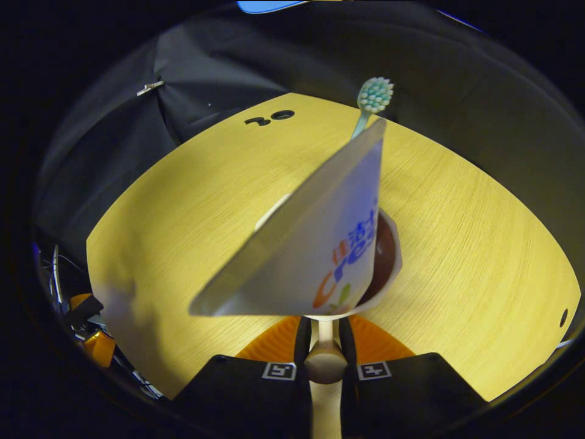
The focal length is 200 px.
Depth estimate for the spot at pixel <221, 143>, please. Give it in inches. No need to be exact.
About 15 inches.
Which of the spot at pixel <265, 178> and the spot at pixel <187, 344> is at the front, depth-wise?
The spot at pixel <187, 344>.
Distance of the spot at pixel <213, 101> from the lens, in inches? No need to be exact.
About 23 inches.
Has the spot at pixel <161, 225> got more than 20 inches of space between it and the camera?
No.
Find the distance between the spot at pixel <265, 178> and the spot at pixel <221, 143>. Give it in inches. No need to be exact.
About 8 inches.
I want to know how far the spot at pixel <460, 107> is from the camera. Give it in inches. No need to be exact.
About 6 inches.
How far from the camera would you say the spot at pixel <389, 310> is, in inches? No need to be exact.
About 6 inches.
